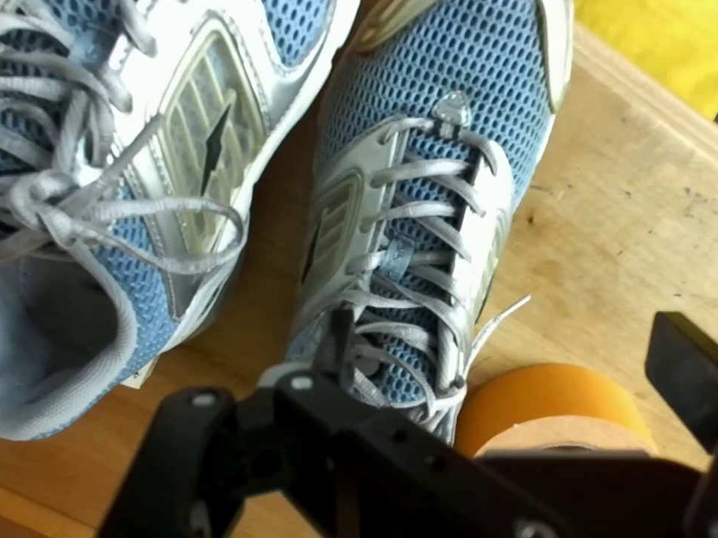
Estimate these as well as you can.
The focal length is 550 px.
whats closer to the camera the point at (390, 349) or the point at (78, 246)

The point at (78, 246).

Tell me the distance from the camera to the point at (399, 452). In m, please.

0.087 m.

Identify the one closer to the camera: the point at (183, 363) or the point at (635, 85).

The point at (635, 85).

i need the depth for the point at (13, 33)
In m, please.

0.149 m.

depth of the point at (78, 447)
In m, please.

0.401 m.

